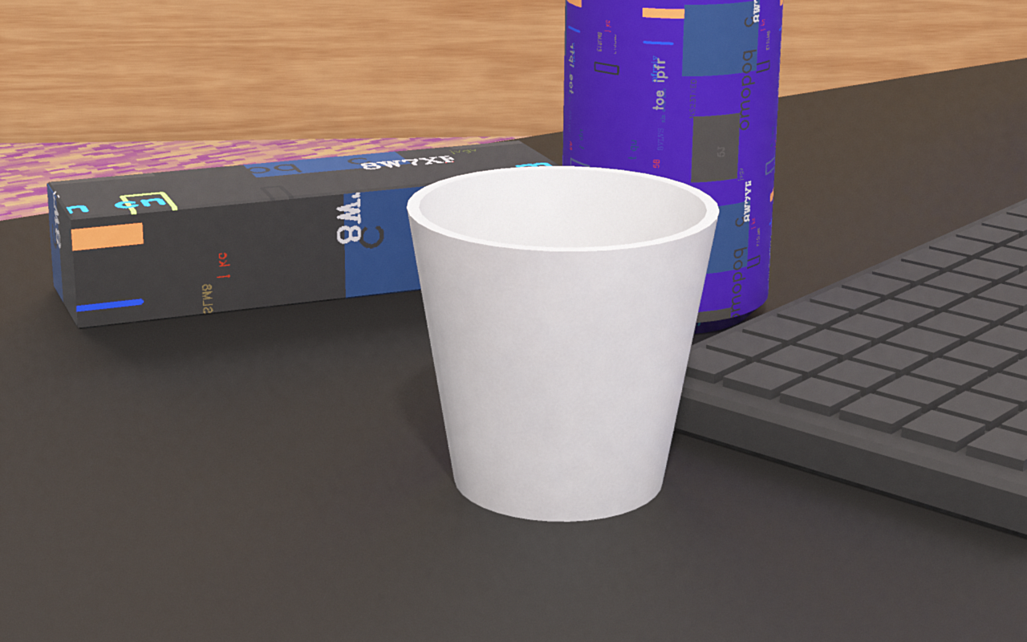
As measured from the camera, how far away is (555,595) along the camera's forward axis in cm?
47.3

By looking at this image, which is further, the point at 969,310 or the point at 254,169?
the point at 254,169

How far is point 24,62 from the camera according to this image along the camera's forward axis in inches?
131.90

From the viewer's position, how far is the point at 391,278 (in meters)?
0.684

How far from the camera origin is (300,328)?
652mm

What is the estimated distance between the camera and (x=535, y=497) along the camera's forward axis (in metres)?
0.510

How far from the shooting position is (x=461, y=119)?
3449 millimetres

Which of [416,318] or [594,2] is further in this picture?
[416,318]

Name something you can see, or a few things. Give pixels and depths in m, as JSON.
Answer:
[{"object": "box", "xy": [249, 232], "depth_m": 0.660}]

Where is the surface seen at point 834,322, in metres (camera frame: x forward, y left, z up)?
(0.613, -0.098, 0.000)

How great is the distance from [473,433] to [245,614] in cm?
8.1

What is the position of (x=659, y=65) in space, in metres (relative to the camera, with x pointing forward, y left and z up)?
(0.614, -0.045, 0.078)

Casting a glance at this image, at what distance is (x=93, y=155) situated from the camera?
332.0 centimetres

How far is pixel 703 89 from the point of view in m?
0.617

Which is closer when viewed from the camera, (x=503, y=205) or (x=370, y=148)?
(x=503, y=205)

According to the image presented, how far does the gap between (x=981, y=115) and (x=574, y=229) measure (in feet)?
1.479

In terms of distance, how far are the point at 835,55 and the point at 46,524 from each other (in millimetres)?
3081

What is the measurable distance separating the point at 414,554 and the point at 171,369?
0.152 meters
